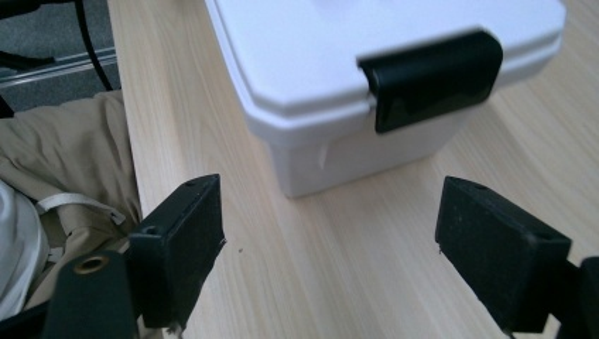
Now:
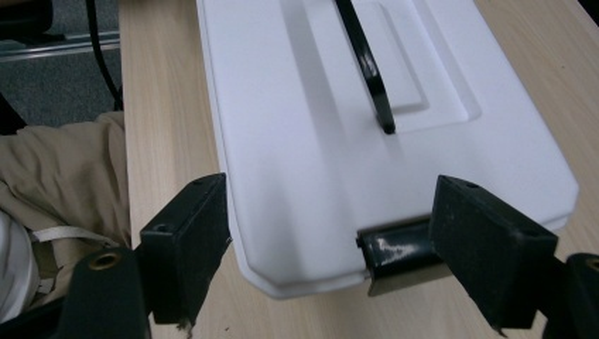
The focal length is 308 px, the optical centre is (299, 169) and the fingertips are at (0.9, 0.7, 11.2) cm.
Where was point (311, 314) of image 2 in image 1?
[323, 226]
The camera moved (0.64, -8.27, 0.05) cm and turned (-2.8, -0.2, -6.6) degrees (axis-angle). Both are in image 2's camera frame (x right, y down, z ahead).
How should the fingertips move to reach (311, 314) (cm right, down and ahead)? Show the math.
Match in image 1: (323, 226)
Lens distortion: small
With the camera's turn undone = (323, 226) rotated by (2.8, 0.2, 6.6) degrees = (318, 213)
Disparity in y = 213 - 314 = -101 px
Pixels from centre = 213 - 169 = 44 px
Depth = (focal length · move down - pixels from centre · move ahead) / disparity = (308 · (-8.27) - 44 · 0.05) / (-101) = (-2547.16 - 2.2) / (-101) = -2549.36 / (-101) = 25.2 cm
Right of the camera = (x - centre x) · depth / focal length = (311 - 299) · 25.2 / 308 = 1.0 cm
Down from the camera = (y - centre y) · depth / focal length = (314 - 169) · 25.2 / 308 = 11.9 cm
Offset = (right, down, depth) - fingertips = (1.0, 11.9, 25.2) - (0.9, 0.7, 11.2) = (0.1, 11.2, 14.0) cm
If I closed now, would that point be between the fingertips? no
